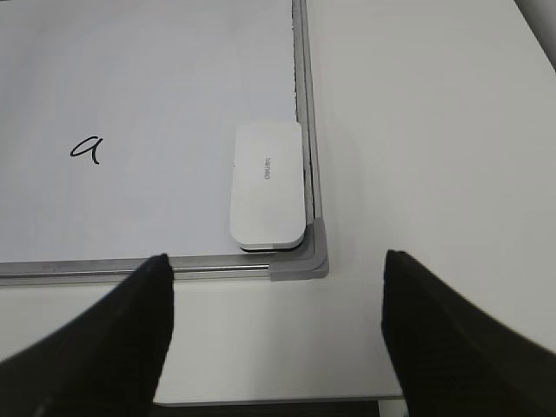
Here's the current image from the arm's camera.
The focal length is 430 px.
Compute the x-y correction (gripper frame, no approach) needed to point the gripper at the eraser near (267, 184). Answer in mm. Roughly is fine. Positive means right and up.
(-3, -80)
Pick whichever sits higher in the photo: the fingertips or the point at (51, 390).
the fingertips
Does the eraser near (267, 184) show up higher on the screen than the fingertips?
yes
